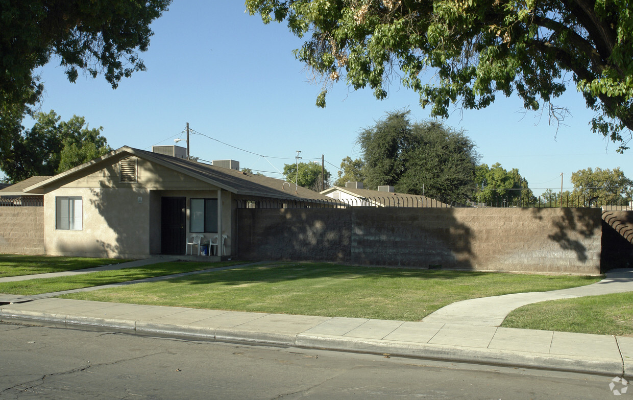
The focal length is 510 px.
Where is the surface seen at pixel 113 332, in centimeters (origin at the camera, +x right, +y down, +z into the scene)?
(-358, 232, 902)

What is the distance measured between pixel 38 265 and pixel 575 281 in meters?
17.6

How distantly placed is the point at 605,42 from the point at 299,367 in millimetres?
8196

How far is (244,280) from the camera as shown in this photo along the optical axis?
14.7 meters

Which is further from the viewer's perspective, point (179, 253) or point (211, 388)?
point (179, 253)

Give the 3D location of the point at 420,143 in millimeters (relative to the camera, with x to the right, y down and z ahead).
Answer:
(10153, -5461, 49938)

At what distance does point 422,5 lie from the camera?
1144cm

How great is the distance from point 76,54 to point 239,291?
41.1ft

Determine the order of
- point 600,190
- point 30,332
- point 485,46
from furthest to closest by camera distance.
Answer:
1. point 600,190
2. point 485,46
3. point 30,332

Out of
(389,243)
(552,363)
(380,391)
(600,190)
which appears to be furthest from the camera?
(600,190)

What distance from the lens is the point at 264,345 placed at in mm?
8133

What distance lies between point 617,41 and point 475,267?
9685 millimetres

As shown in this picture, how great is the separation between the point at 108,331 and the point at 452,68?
911 cm

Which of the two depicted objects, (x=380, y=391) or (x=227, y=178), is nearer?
(x=380, y=391)

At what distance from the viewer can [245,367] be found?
6781mm

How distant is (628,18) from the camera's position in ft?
27.0

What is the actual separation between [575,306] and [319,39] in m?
8.52

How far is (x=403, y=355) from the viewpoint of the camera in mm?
7449

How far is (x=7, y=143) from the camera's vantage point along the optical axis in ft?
73.5

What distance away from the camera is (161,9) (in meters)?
22.4

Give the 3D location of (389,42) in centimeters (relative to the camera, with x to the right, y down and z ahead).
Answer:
(156, -337, 1096)

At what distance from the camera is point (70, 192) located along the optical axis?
22.4 metres

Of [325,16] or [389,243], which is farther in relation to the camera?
[389,243]
